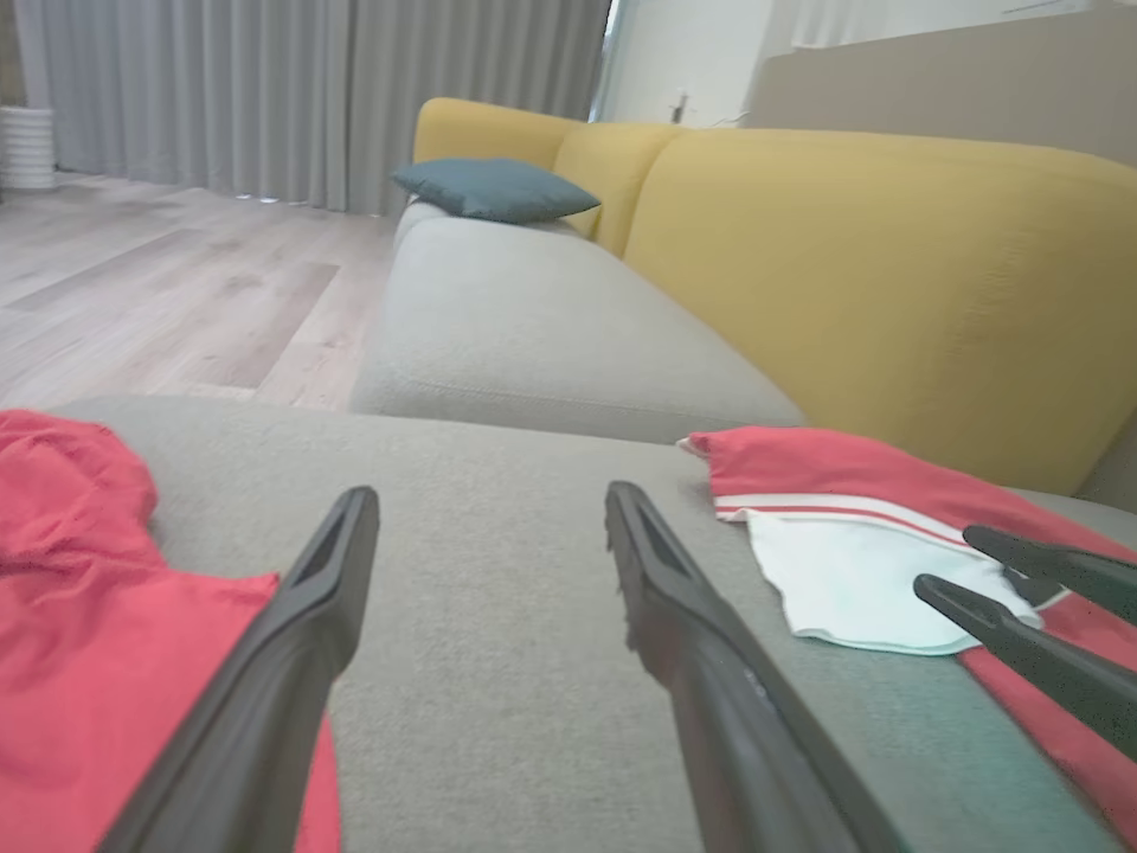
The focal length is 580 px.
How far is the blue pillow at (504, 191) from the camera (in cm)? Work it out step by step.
Actual span: about 52.0 cm
Edges: (410, 191), (584, 191)
Apparent span = 584 - 410 = 174 px
Depth = focal length * actual span / apparent span = 580 * 52.0 / 174 = 173.3 cm
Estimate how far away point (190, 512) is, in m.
0.31
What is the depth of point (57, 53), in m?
2.99
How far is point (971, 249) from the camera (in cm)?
57.4
